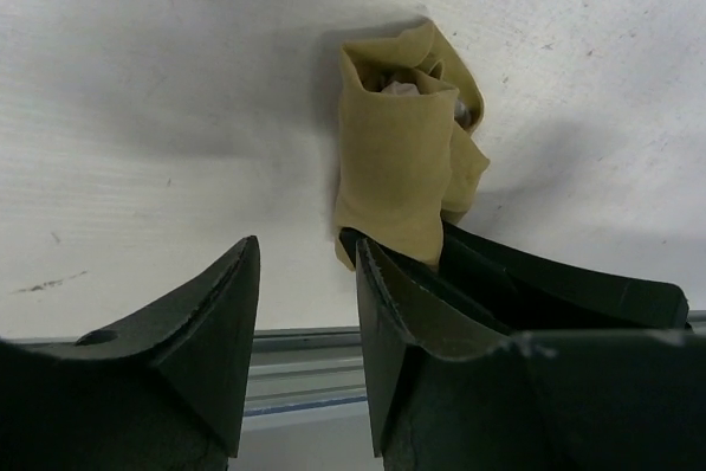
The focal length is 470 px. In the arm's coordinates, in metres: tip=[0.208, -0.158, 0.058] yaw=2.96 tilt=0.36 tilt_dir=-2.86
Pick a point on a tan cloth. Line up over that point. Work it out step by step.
Tan cloth: pixel (413, 166)
Where the gripper would land: (275, 159)
Error right in the picture ≈ 0.039 m
Error up in the picture ≈ 0.015 m
Picture right, in the arm's axes = (cos(yaw), sin(yaw)) = (cos(2.96), sin(2.96)) = (-0.984, 0.181)
Picture up, in the arm's axes = (-sin(yaw), cos(yaw)) = (-0.181, -0.984)
Move = error right × picture right + error up × picture up = 0.039 × (-0.984, 0.181) + 0.015 × (-0.181, -0.984) = (-0.041, -0.008) m
New position = tip + move = (0.208, -0.158) + (-0.041, -0.008) = (0.167, -0.166) m
Distance to move = √((-0.041)² + (-0.008)²) = 0.042 m
Lined up before moving (within 0.02 m)? 0.042 ≥ 0.02, so no
